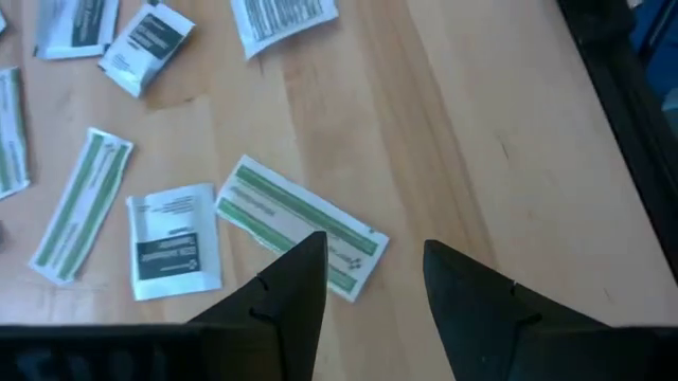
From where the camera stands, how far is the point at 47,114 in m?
0.217

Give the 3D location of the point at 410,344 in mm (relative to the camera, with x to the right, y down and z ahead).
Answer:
(30, 67, 151)

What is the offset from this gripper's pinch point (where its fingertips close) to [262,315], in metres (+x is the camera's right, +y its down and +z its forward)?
(-0.024, 0.003, -0.049)

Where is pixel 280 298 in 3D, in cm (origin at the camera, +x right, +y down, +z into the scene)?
(-1.2, 2.1, 6.8)

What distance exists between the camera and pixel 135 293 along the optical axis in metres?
0.183

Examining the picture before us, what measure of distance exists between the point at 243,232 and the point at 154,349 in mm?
144

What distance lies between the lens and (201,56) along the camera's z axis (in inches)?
7.85

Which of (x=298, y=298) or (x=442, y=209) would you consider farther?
(x=442, y=209)

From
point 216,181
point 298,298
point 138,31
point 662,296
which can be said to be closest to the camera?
point 298,298

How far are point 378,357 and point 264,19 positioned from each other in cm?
18.7

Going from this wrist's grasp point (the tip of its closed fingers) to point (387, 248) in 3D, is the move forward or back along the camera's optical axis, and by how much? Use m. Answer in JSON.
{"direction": "forward", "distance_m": 0.051}

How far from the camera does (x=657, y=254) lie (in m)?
0.138

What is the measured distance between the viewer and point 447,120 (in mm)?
164

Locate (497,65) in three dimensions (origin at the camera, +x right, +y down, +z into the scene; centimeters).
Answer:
(7.4, -6.1, 16.3)

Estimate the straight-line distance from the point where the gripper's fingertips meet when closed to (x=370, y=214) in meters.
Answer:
0.056

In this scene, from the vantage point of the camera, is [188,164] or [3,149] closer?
[188,164]

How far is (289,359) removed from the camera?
73 millimetres

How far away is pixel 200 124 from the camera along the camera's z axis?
0.631ft

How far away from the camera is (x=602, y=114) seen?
0.492ft

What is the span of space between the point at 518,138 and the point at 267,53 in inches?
5.41

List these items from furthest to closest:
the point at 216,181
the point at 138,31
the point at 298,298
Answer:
the point at 138,31 > the point at 216,181 > the point at 298,298

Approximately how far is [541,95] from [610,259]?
7.7 cm

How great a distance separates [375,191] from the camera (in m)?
0.166

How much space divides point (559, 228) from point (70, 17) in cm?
31.5

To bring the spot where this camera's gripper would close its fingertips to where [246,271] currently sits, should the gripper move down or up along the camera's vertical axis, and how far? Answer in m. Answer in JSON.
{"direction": "down", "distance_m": 0.020}

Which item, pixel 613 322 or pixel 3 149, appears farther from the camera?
pixel 3 149

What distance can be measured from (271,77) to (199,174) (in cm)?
6.6
